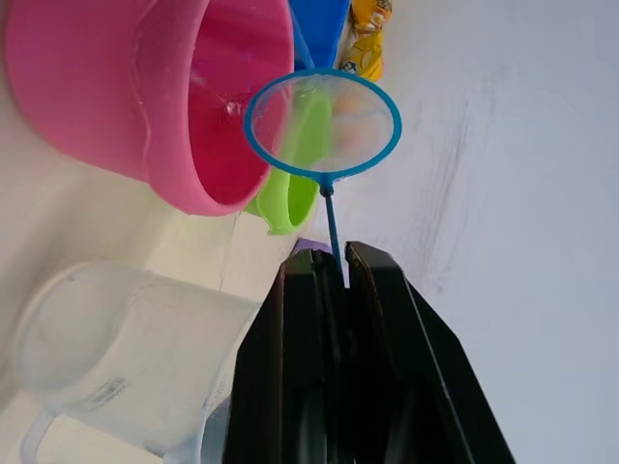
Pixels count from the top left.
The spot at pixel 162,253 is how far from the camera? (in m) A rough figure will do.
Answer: 0.27 m, roughly.
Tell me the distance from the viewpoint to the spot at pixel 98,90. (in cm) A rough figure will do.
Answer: About 13 cm from the camera.
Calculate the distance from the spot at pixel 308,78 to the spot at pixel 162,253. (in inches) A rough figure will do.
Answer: My estimate is 6 in.
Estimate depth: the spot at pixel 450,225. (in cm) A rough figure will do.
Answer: Approximately 73 cm.
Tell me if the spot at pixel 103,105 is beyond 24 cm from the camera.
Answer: no
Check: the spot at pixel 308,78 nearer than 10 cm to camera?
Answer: no
